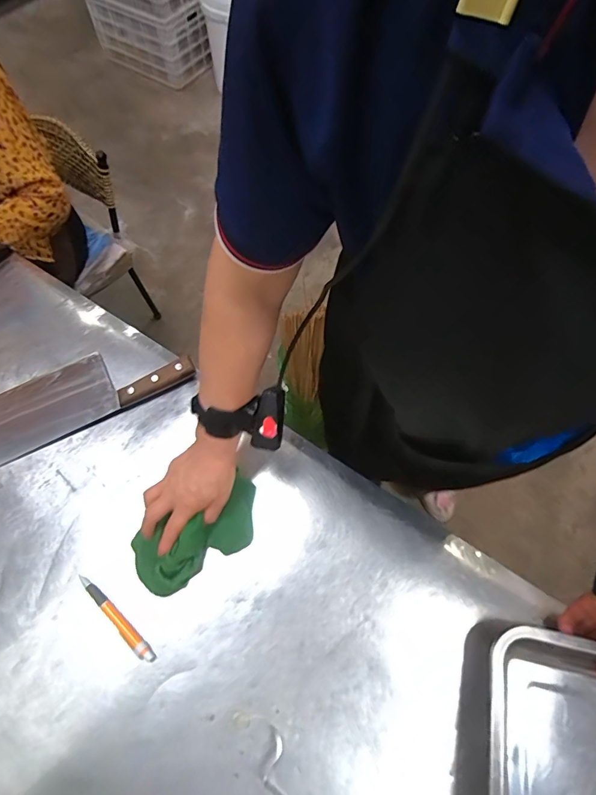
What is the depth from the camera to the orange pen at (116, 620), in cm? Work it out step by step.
Edge pixels: (79, 576), (152, 661)
Actual span parallel to the image plane ~ 13.2 cm
Apparent span = sqrt((152 - 79)**2 + (661 - 576)**2) = 112 px
Focal length ~ 420 px
Depth = focal length * actual span / apparent span = 420 * 13.2 / 112 = 49.5 cm
